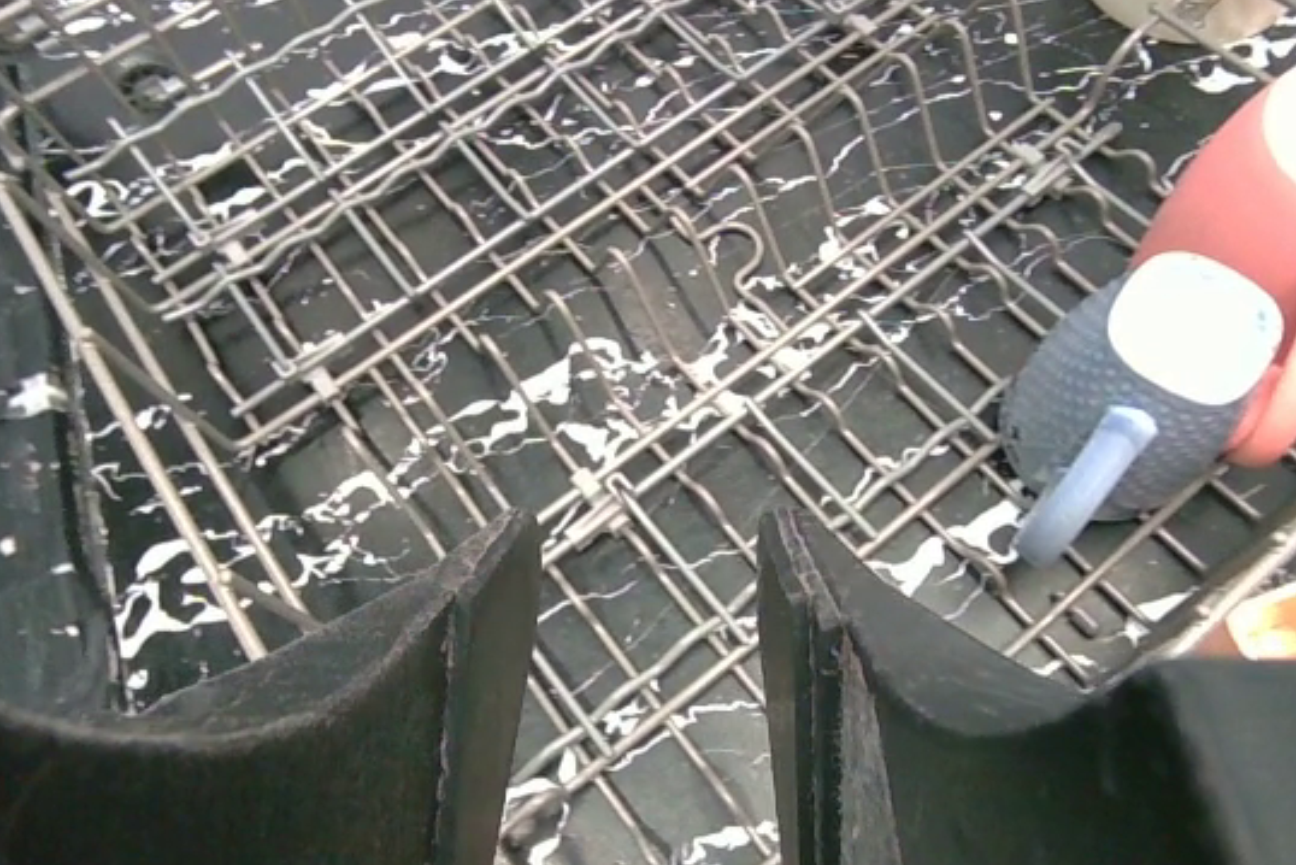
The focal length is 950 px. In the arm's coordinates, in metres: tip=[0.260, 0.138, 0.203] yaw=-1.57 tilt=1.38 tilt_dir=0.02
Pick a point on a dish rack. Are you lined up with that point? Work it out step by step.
Dish rack: pixel (615, 191)
Spot straight below the gripper: (719, 738)
Gap right in the image ≈ -0.040 m
Gap up in the image ≈ 0.232 m
Image right, in the arm's axes = (cos(yaw), sin(yaw)) = (cos(-1.57), sin(-1.57)) = (0.001, -1.000)
Image up, in the arm's axes = (-sin(yaw), cos(yaw)) = (1.000, 0.001)
Move = gap right * image right + gap up * image up = -0.040 * (0.001, -1.000) + 0.232 * (1.000, 0.001) = (0.232, 0.040) m
Goal = tip + move = (0.260, 0.138) + (0.232, 0.040) = (0.492, 0.178) m
Distance to move = sqrt(0.232^2 + 0.040^2) = 0.235 m
Lined up (within 0.02 m)? 0.235 >= 0.02, so no
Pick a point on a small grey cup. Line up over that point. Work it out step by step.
Small grey cup: pixel (1128, 398)
Spot straight below the gripper: (719, 738)
Gap right in the image ≈ 0.121 m
Gap up in the image ≈ 0.072 m
Image right, in the arm's axes = (cos(yaw), sin(yaw)) = (cos(-1.57), sin(-1.57)) = (0.001, -1.000)
Image up, in the arm's axes = (-sin(yaw), cos(yaw)) = (1.000, 0.001)
Move = gap right * image right + gap up * image up = 0.121 * (0.001, -1.000) + 0.072 * (1.000, 0.001) = (0.072, -0.121) m
Goal = tip + move = (0.260, 0.138) + (0.072, -0.121) = (0.332, 0.017) m
Distance to move = sqrt(0.072^2 + (-0.121)^2) = 0.141 m
Lined up already (within 0.02 m)? 0.141 >= 0.02, so no
